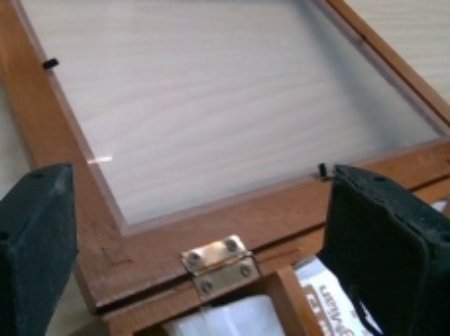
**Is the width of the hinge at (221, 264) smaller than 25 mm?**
Yep.

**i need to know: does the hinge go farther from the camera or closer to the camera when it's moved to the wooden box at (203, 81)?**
Farther.

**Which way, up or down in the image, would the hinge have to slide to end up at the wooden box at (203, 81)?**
Up.

